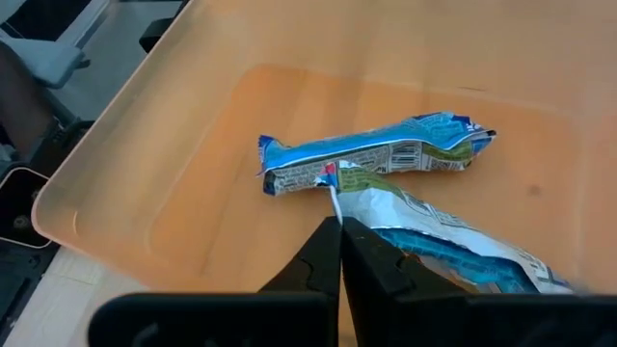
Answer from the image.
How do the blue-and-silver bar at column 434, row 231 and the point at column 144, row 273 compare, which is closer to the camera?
The blue-and-silver bar at column 434, row 231, it seems.
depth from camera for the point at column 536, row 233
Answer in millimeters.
163 millimeters, roughly.
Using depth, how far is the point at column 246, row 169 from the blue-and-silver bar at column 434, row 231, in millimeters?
Just about 131 millimeters.
